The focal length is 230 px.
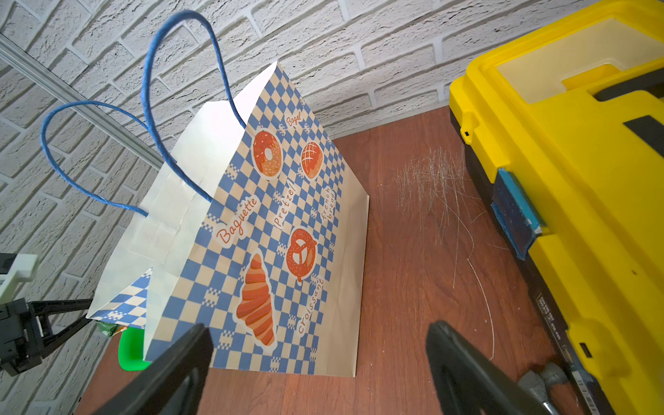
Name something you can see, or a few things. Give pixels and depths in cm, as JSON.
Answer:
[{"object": "yellow-and-black toolbox", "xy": [575, 161], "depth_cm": 16.6}, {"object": "checkered bag", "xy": [251, 233], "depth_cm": 21.0}]

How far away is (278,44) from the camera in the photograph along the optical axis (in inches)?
19.02

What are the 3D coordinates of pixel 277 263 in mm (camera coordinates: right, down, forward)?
(-44, 54, 230)

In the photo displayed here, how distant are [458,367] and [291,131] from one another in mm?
247

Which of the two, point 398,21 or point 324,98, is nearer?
point 398,21

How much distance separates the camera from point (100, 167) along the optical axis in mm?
714

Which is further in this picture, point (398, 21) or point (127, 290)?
point (398, 21)

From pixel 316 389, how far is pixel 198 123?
15.31 inches

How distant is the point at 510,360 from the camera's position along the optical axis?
257 millimetres

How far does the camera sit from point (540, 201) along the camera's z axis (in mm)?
180

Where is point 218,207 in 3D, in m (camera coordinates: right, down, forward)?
(-0.083, 0.003, 0.186)

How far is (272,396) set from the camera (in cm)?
35.8

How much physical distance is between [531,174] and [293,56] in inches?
18.59

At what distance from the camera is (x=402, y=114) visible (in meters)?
0.555

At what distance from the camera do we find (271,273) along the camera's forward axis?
22.1cm

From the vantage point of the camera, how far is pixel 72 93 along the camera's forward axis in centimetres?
65.9

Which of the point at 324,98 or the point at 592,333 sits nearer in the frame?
the point at 592,333

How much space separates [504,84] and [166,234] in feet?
1.297
